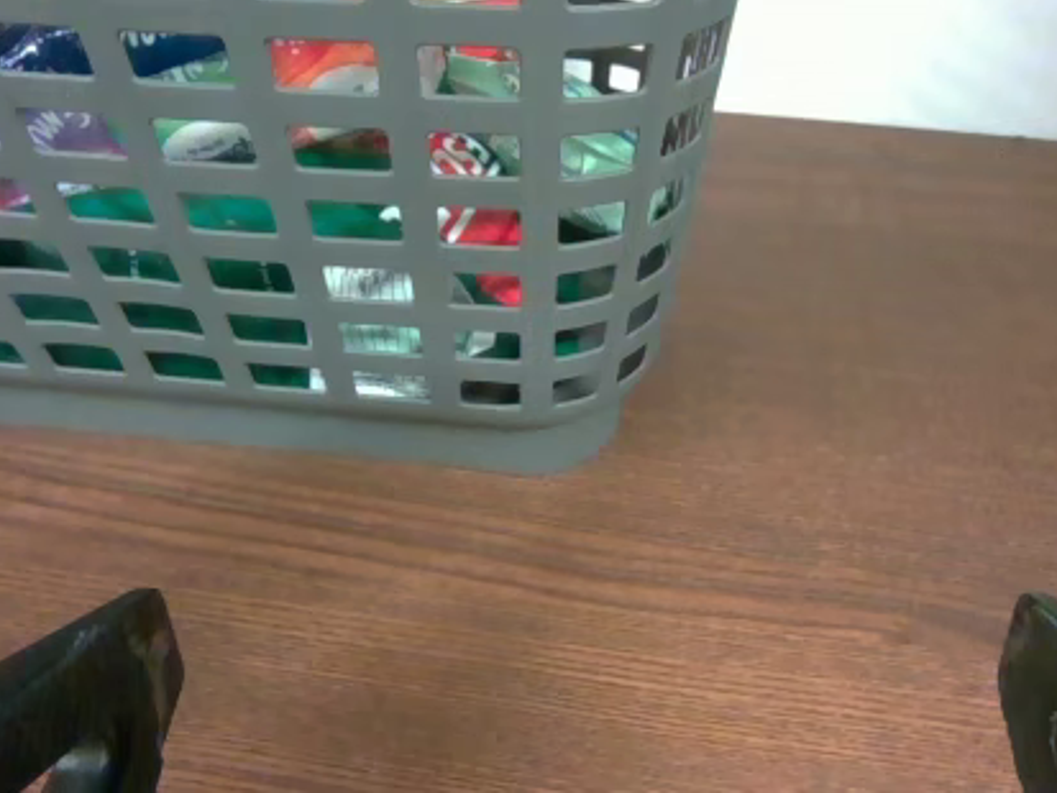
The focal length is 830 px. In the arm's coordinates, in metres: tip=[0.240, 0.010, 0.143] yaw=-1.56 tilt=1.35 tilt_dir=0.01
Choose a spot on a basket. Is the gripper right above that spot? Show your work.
Basket: at (408, 162)
Where the gripper would land: below the picture
Error right in the picture ≈ -0.048 m
Error up in the picture ≈ 0.143 m
Picture right, in the arm's axes = (cos(yaw), sin(yaw)) = (cos(-1.56), sin(-1.56)) = (0.011, -1.000)
Picture up, in the arm's axes = (-sin(yaw), cos(yaw)) = (1.000, 0.011)
Move = error right × picture right + error up × picture up = -0.048 × (0.011, -1.000) + 0.143 × (1.000, 0.011) = (0.142, 0.050) m
Target = tip + move = (0.240, 0.010) + (0.142, 0.050) = (0.382, 0.060) m
Length of the move = √(0.142² + 0.050²) = 0.151 m
Lined up (within 0.02 m)? 0.151 ≥ 0.02, so no
